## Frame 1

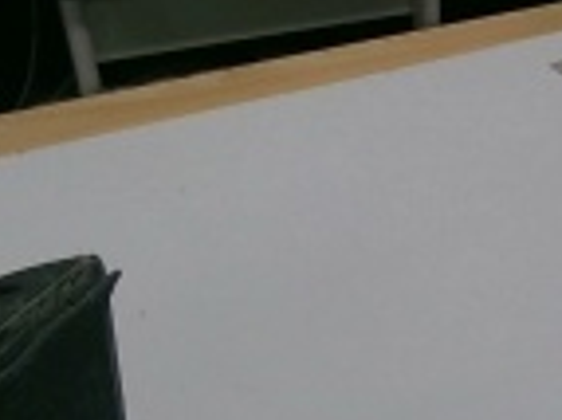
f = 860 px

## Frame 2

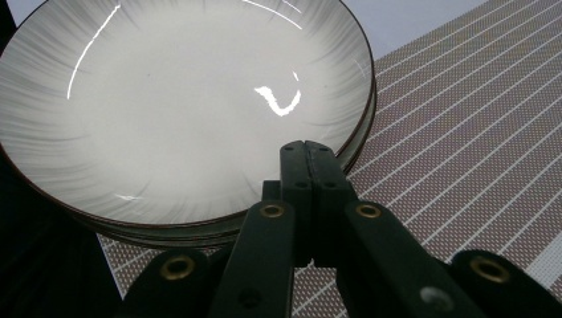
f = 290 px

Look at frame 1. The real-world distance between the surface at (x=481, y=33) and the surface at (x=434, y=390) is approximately 37.1 centimeters.
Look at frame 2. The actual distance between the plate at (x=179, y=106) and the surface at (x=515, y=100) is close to 22.8 centimeters.
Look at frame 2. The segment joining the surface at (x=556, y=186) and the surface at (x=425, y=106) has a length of 8.4 centimeters.
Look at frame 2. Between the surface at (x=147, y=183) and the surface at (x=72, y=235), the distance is 12.4 centimeters.
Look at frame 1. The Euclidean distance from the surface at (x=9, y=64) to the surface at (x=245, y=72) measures 129.2 centimeters.
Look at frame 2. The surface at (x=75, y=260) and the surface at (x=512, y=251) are 28.4 centimeters apart.
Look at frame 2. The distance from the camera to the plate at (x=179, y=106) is 18.1 centimeters.
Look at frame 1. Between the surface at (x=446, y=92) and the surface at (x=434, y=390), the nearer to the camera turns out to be the surface at (x=434, y=390).
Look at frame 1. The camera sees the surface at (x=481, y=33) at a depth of 58.1 centimeters.
